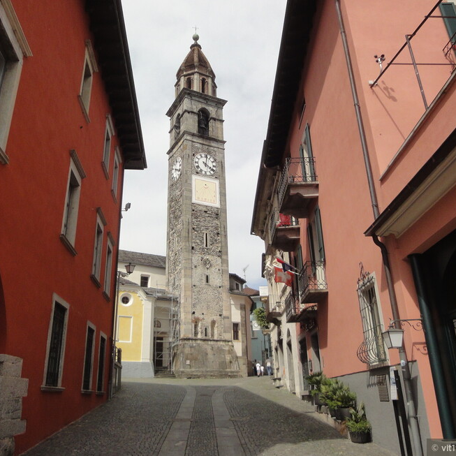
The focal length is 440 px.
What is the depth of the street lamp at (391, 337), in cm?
594.1
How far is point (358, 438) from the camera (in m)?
7.414
